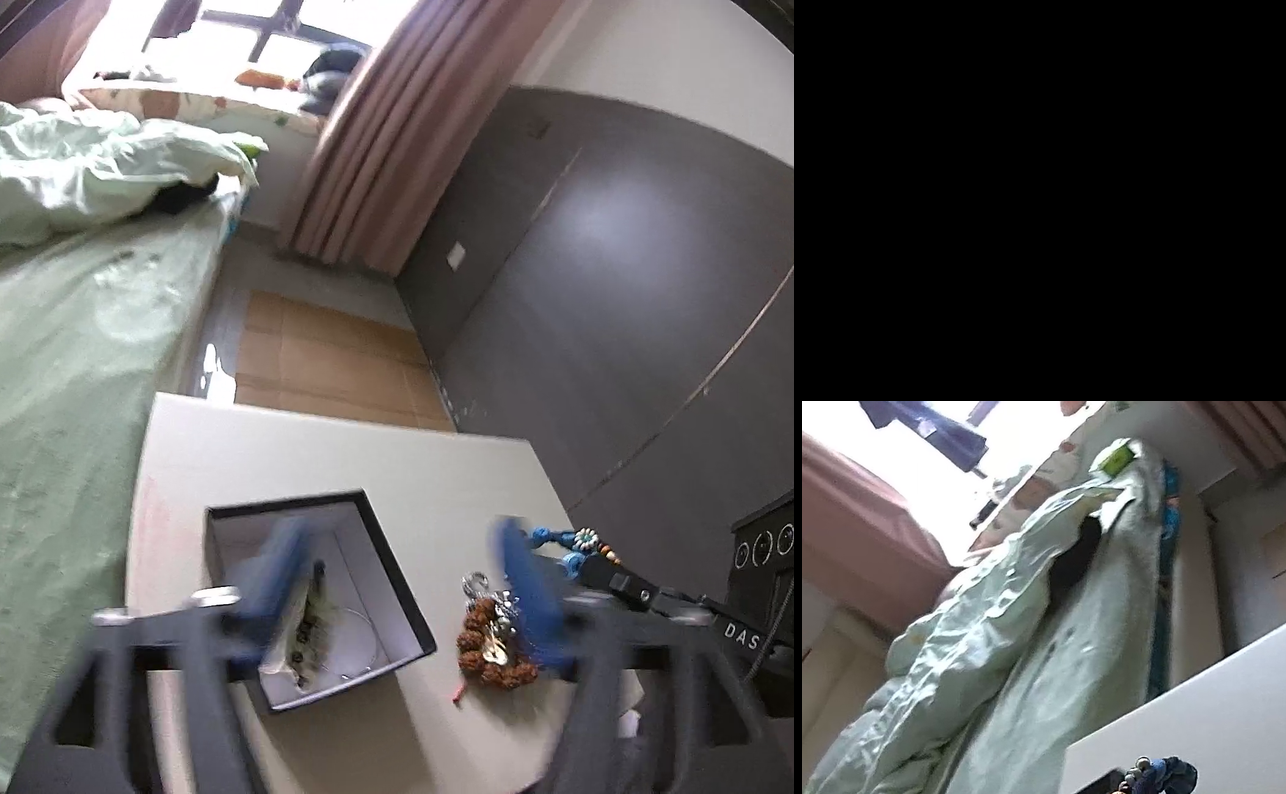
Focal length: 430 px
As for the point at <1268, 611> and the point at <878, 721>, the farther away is the point at <878, 721>.
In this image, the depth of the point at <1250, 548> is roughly 1.3 m.
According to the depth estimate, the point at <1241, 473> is 1.5 m from the camera.
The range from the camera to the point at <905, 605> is 2.3 m.
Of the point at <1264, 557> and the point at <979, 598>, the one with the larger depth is the point at <979, 598>.
